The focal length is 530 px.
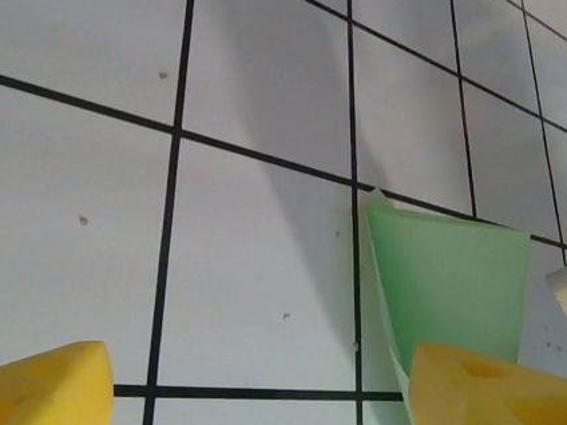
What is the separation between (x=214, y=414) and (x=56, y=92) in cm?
13.3

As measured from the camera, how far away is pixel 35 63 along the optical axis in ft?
0.61

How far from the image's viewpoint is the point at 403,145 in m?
0.30

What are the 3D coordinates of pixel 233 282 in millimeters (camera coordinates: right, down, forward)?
(-21, 28, 216)

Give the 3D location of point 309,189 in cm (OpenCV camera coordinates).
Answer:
(1.2, -1.1, 25.3)

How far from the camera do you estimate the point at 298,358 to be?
0.747ft

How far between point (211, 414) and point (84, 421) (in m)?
0.12

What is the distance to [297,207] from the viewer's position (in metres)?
0.25

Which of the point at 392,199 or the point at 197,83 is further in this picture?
the point at 392,199

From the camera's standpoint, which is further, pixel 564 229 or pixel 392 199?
pixel 564 229

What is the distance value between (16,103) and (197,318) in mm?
102

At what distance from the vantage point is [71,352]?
8.5 cm

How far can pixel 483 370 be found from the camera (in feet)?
0.27

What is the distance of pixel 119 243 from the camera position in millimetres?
191

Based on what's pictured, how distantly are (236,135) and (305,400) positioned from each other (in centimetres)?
11.6

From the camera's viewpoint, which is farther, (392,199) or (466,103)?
(466,103)

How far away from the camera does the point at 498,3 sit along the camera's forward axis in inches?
16.38
